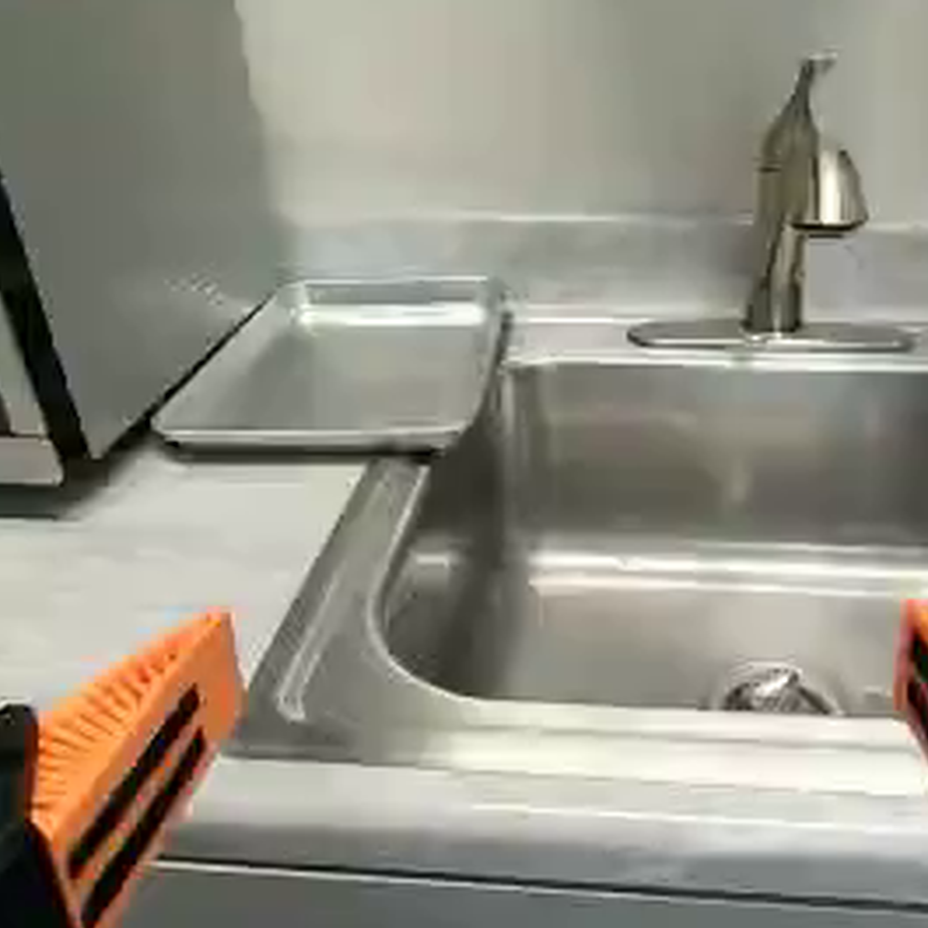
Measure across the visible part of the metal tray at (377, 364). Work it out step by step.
True size ≈ 23.6 cm
Edge pixels: (211, 364), (495, 364)
Size in pixels = 495 - 211 = 284 px
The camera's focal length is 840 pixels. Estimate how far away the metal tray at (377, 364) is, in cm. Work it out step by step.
Depth = focal length × true size / size in pixels = 840 × 23.6 / 284 = 69.8 cm
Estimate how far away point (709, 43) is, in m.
0.77
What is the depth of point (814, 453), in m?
0.77
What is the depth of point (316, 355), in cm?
78.2
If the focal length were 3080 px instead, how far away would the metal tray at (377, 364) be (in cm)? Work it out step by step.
Depth = focal length × true size / size in pixels = 3080 × 23.6 / 284 = 255.9 cm
